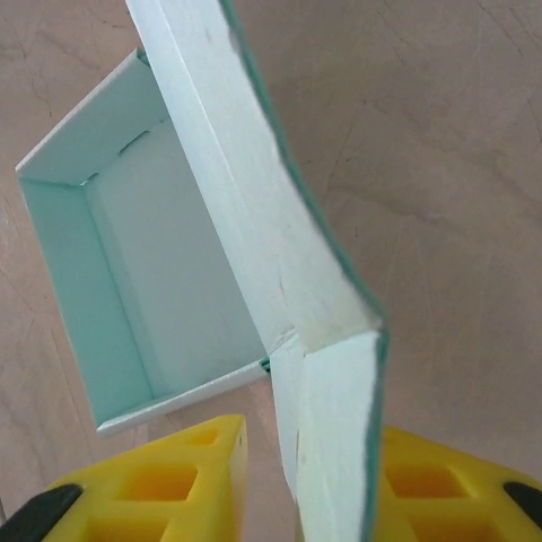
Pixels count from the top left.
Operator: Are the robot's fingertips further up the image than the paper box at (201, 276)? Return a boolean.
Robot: false
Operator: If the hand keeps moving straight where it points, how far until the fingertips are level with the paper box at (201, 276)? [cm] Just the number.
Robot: 14.3
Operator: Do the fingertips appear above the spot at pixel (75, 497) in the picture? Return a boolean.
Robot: true
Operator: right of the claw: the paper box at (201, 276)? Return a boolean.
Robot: false
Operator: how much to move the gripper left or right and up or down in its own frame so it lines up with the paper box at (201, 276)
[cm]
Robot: 4.5 to the left, 3.3 down
